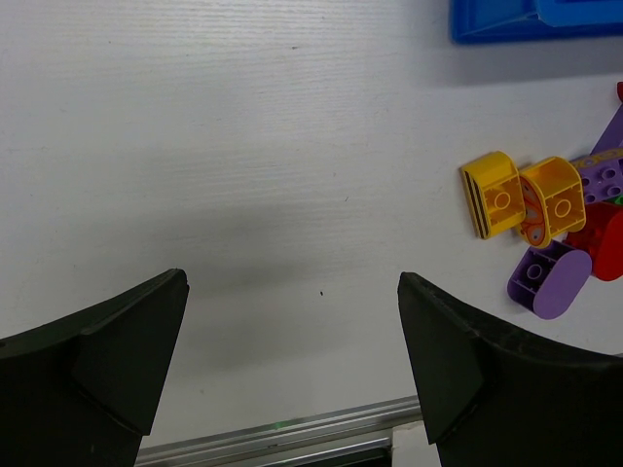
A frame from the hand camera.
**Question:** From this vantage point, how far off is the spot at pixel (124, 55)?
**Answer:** 0.224 m.

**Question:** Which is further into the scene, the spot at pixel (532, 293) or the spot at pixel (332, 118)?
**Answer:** The spot at pixel (532, 293).

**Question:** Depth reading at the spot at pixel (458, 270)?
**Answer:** 0.320 m.

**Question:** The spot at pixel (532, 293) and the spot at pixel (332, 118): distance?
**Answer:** 0.217 m.

